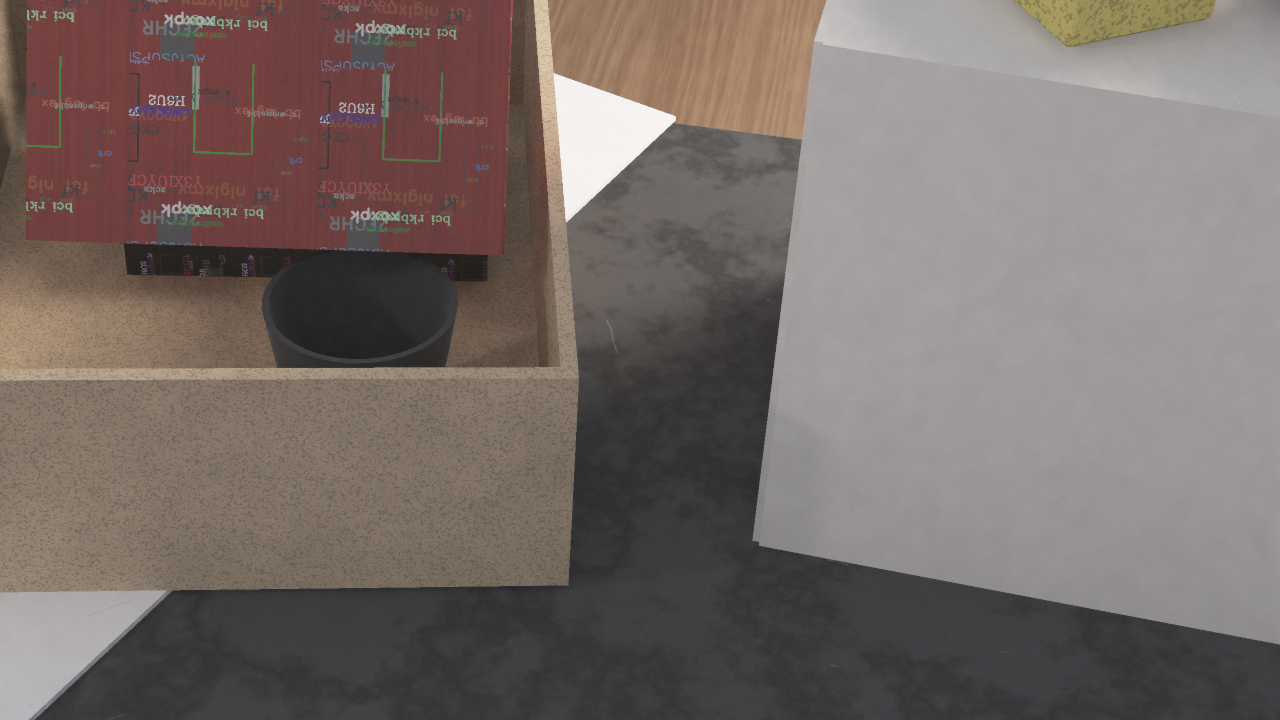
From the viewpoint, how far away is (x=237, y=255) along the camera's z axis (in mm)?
1120

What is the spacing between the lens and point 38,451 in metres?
0.901

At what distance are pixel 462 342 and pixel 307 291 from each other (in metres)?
0.112

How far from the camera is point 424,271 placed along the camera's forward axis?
3.302 ft

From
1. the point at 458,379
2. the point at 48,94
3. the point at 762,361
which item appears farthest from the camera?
the point at 762,361

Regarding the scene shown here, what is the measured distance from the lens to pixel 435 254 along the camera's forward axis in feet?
3.692

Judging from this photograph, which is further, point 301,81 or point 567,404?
point 301,81

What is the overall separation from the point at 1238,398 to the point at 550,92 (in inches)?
14.45

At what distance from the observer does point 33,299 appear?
1.106 m

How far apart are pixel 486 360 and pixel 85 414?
249mm

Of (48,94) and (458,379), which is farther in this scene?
(48,94)

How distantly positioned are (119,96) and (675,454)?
30.8 centimetres

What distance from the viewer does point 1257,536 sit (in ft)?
3.080

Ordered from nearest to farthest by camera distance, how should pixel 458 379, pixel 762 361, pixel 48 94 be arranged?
pixel 458 379 < pixel 48 94 < pixel 762 361

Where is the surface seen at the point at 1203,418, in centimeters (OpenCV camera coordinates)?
(23.4, 2.4, 90.7)

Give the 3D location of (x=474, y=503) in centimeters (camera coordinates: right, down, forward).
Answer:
(-7.1, 6.2, 93.8)

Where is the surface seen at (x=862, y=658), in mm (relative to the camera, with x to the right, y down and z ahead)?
(97, 130, 952)

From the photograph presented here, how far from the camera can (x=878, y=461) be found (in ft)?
3.143

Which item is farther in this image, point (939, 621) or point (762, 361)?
point (762, 361)

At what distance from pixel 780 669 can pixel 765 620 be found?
30mm

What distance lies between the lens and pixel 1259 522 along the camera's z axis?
934 mm

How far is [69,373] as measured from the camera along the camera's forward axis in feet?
2.892

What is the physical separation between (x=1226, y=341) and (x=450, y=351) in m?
0.394
